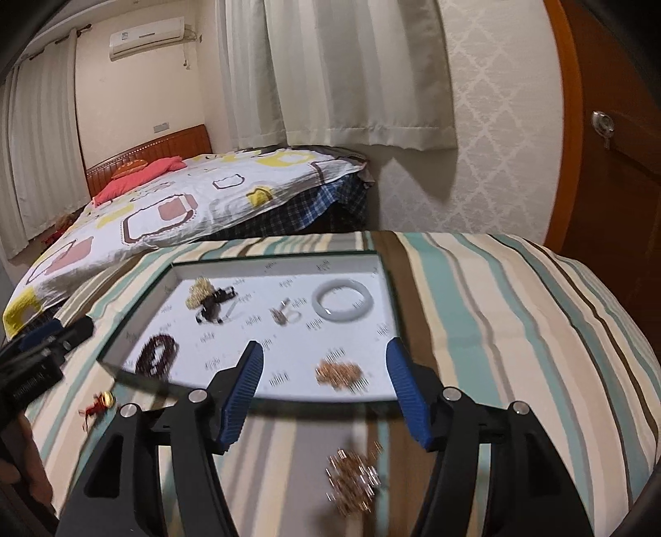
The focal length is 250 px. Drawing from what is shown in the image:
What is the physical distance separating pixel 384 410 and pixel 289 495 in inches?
3.81

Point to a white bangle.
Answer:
(342,304)

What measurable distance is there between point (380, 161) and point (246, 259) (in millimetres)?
760

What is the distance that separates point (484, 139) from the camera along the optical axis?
539mm

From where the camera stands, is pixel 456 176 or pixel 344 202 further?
pixel 344 202

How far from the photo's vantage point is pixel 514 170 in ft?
1.69

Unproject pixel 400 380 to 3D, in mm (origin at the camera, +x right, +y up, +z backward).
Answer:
(31, -38, -91)

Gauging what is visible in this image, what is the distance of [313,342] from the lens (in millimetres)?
253

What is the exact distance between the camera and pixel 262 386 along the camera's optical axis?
0.702 feet

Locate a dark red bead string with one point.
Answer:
(155, 355)

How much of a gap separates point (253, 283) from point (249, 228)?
47.0 cm

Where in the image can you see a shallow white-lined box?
[383,289]

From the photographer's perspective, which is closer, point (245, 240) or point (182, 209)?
point (245, 240)

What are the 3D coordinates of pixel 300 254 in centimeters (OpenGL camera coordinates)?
(-3.0, 3.9, -34.0)

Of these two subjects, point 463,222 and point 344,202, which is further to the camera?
point 344,202

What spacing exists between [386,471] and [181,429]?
15.3cm

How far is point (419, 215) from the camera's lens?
2.866 ft

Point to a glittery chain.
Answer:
[355,481]

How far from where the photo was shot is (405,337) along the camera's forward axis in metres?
0.24

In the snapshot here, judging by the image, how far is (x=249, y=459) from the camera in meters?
0.16

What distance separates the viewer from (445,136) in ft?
1.97

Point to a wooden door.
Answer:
(611, 145)
